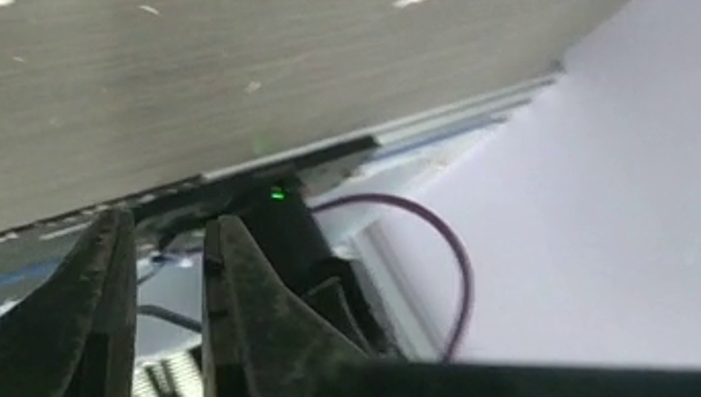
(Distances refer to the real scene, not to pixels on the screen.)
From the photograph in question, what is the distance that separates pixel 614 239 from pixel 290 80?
42.3 centimetres

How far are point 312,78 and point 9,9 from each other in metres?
0.222

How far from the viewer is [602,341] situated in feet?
2.681

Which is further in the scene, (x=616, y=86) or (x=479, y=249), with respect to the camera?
(x=479, y=249)

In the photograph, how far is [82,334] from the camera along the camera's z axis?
8.5 cm

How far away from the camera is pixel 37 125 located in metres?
0.334

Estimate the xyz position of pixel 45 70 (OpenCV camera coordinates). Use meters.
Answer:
(-0.107, -0.045, 0.296)

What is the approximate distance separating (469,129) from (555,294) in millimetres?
179

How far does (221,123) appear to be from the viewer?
442mm

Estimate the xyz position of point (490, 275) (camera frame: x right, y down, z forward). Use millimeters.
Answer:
(125, 70, 878)

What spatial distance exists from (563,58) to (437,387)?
739 mm

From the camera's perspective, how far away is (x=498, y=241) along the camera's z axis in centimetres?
85.9

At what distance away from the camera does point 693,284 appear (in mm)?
740

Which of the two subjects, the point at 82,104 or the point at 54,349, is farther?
the point at 82,104

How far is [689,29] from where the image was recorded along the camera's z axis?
66.9cm

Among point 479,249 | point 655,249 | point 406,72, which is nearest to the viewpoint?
point 406,72

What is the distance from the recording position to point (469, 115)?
72.3 centimetres

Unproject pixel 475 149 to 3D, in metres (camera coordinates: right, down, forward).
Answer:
(0.110, -0.046, 0.839)

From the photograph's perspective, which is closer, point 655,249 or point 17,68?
point 17,68

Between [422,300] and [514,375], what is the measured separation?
91.1cm

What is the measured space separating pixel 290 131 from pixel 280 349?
1.425 ft

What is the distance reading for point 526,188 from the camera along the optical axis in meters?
0.815

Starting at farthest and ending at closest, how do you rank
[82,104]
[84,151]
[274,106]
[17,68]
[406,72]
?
[406,72]
[274,106]
[84,151]
[82,104]
[17,68]
